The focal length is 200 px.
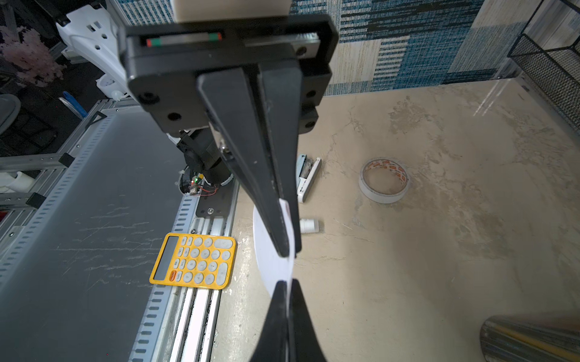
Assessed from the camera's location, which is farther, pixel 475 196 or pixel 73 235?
pixel 73 235

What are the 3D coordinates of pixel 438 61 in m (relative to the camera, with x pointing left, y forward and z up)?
(-0.423, 0.569, 0.306)

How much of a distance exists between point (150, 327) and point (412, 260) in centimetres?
44.6

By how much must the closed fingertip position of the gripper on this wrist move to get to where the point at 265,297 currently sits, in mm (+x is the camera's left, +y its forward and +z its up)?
(35, 245, -135)

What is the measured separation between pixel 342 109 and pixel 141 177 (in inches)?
21.50

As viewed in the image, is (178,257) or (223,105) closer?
(223,105)

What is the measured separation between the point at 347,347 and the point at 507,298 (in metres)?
0.24

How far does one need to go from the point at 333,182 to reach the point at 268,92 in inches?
14.56

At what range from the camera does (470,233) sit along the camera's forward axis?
35.0 cm

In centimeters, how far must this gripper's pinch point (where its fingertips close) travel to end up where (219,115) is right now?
7.9

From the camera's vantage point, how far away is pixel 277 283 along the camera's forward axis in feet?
0.29

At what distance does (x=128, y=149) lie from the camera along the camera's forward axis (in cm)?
57.4

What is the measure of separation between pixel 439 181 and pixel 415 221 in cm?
10.3

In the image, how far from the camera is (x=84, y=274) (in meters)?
0.40

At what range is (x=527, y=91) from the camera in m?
0.50

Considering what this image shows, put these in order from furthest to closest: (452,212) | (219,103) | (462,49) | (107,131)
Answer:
(107,131) → (462,49) → (452,212) → (219,103)

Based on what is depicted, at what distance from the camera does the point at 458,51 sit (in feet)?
1.80

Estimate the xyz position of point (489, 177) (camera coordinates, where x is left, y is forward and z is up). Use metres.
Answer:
(-0.395, 0.397, 0.001)

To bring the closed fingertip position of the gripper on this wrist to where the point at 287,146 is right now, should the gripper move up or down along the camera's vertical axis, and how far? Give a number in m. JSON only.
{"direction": "up", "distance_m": 0.064}

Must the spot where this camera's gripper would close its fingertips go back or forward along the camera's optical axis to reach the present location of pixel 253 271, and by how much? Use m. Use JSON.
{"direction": "forward", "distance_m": 0.270}

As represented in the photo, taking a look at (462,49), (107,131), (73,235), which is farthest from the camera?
(107,131)

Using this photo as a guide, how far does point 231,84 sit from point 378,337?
1.182ft

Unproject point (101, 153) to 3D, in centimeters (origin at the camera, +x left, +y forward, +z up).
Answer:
(52.5, 57.9, 6.6)

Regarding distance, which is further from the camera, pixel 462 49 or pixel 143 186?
pixel 462 49

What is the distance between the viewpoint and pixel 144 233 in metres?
0.43

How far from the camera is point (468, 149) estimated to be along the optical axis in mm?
437

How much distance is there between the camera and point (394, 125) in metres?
0.50
